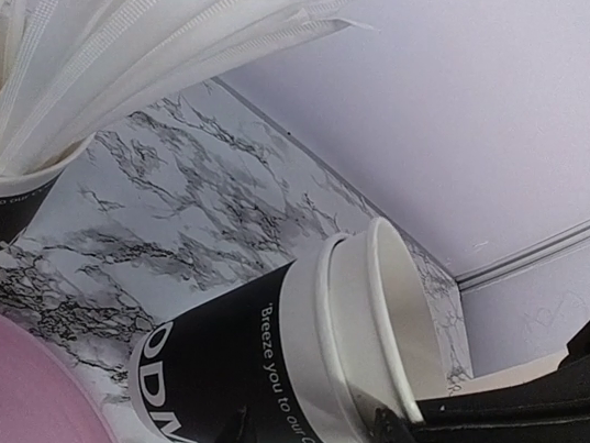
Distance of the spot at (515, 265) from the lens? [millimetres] Around 704 millimetres.
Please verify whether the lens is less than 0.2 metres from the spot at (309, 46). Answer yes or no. No.
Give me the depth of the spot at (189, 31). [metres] Around 0.069 metres.
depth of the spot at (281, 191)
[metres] Around 0.402 metres.
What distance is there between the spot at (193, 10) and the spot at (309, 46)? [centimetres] Around 37.2 centimetres.
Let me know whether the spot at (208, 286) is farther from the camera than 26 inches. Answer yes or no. No.
